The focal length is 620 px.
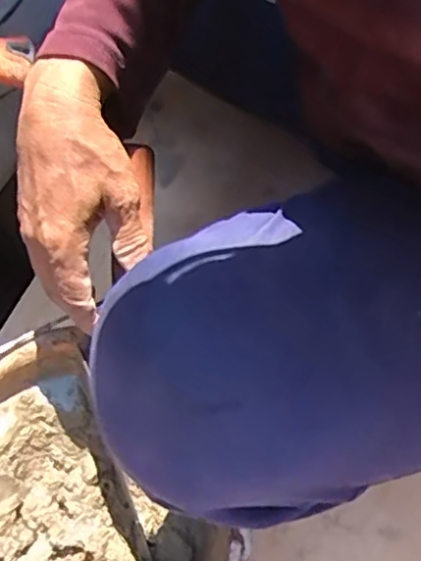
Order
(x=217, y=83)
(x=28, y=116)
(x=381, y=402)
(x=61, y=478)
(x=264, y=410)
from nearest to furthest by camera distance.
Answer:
(x=264, y=410) < (x=381, y=402) < (x=28, y=116) < (x=61, y=478) < (x=217, y=83)

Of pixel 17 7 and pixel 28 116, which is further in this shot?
pixel 17 7

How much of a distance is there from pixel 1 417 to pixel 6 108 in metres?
0.252

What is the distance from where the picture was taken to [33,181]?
373 millimetres

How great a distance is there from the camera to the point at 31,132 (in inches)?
14.39

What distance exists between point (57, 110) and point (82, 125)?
1.7cm

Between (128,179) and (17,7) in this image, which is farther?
(17,7)

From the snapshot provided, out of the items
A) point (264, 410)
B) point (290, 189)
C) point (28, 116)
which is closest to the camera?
point (264, 410)

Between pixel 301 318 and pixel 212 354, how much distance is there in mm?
35

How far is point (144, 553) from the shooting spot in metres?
0.455

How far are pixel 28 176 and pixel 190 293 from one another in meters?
0.196

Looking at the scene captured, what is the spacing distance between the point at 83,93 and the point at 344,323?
0.223 m

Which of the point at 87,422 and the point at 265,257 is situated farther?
the point at 87,422

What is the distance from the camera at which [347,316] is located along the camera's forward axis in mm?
231

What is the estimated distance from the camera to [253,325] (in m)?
0.222

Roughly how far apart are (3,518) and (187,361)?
296 millimetres

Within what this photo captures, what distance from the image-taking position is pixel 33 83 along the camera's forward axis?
14.52 inches

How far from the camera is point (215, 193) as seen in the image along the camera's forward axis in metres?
0.763

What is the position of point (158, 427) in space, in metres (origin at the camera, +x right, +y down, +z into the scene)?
(-0.018, 0.052, 0.224)

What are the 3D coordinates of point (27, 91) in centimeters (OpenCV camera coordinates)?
(-11.1, -11.5, 37.2)

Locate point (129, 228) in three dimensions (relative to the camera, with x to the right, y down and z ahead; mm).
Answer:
(-51, -33, 390)

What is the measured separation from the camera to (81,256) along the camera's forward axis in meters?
0.383

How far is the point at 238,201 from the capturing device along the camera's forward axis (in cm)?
75.1
